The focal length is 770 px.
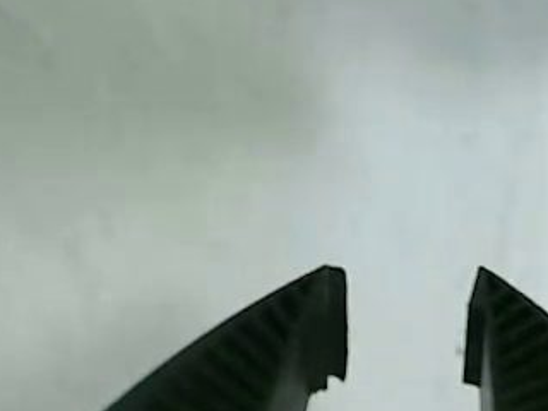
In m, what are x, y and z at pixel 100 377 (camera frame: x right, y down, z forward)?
(-0.039, 0.039, 0.184)

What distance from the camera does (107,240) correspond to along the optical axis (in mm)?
177

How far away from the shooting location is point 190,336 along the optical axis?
181 millimetres

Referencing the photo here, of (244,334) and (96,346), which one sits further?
(96,346)

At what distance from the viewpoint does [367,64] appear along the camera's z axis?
6.50 inches

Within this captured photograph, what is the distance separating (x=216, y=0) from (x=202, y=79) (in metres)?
0.02

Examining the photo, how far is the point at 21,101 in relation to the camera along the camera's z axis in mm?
172

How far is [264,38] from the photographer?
0.543 feet

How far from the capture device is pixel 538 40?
6.34 inches

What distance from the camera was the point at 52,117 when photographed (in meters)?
0.17

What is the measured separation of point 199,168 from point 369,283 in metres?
0.05

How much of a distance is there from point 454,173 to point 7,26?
9.9cm

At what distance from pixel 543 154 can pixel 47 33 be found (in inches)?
4.30

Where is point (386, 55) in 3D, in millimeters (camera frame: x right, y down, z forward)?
(24, -32, 164)

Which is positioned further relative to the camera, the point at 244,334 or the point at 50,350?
the point at 50,350

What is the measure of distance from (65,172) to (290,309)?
7.3cm

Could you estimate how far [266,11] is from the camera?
0.16m

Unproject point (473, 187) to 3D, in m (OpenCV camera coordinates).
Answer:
(0.045, -0.004, 0.169)

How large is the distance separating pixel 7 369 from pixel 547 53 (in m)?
0.14

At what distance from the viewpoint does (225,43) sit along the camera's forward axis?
0.17 m
